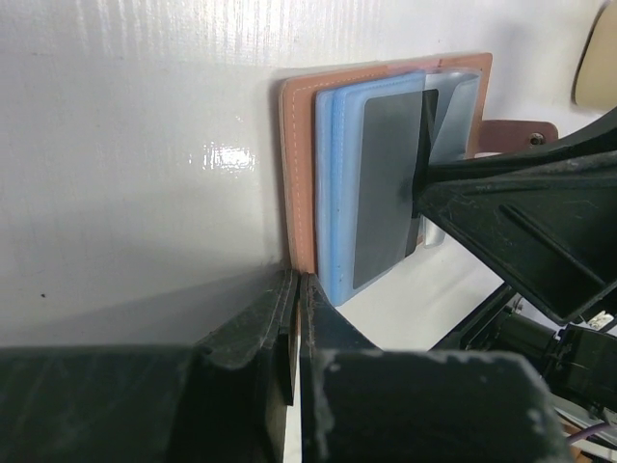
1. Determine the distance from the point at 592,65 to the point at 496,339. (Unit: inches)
Approximately 11.9 inches.
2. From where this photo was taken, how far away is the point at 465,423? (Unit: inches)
Approximately 1.2 inches.
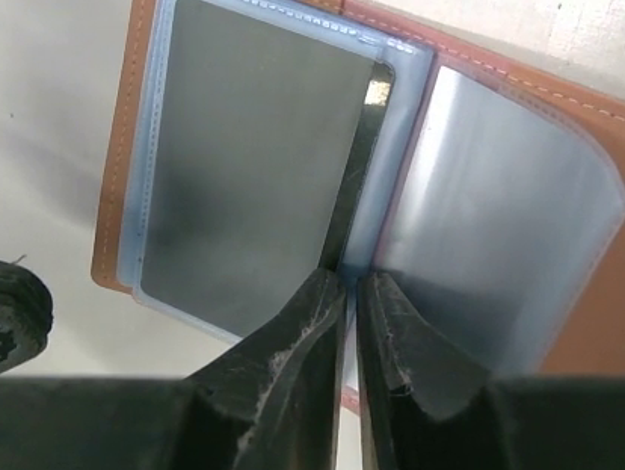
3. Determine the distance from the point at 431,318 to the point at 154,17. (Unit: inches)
Approximately 4.0 inches.
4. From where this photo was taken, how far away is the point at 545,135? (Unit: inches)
Approximately 4.6 inches.
